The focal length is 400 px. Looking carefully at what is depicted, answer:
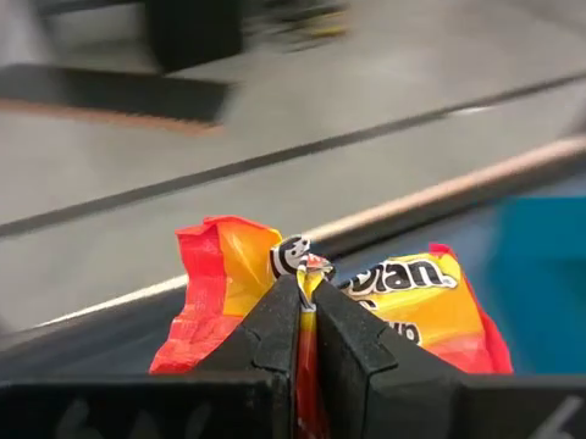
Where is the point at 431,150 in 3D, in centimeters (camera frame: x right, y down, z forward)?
(61.8, -30.9, 182.0)

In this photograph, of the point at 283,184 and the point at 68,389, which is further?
the point at 283,184

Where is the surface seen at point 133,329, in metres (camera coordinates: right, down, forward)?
(-0.116, 0.080, 0.279)

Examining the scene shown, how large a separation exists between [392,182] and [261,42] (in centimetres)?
144.0

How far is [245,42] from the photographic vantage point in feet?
7.864

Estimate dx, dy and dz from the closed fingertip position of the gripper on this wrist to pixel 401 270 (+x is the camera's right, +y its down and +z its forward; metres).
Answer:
(0.030, -0.005, 0.012)

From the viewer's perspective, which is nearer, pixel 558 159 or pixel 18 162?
pixel 558 159

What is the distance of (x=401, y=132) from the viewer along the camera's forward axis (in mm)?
1891

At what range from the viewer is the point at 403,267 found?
4.83 inches

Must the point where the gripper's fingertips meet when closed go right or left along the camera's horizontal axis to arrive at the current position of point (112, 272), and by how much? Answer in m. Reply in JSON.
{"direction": "left", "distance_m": 0.608}

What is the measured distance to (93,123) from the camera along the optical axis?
72.10 inches

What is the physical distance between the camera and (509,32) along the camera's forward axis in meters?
2.682

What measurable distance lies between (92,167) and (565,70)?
2599 mm

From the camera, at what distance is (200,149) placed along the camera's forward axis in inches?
68.46

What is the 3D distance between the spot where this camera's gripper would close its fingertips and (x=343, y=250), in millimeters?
237

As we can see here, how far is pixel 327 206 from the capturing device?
5.049 feet

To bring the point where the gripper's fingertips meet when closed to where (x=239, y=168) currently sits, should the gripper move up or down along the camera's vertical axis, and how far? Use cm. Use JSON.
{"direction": "up", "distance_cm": 23.7}

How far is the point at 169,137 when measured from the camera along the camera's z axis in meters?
1.779

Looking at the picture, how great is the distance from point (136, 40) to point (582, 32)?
113.26 inches

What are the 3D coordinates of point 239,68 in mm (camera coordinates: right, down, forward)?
(-310, -871, 2273)

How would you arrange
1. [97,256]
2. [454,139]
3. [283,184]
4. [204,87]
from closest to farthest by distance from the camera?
[97,256] → [283,184] → [454,139] → [204,87]

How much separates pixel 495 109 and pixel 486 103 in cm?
6.2

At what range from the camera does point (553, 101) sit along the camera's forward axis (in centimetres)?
212.3

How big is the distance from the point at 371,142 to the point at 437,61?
945mm

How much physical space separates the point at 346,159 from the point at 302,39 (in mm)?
1216

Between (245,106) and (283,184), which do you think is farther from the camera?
(245,106)

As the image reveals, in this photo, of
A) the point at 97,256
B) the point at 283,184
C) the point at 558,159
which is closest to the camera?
the point at 558,159
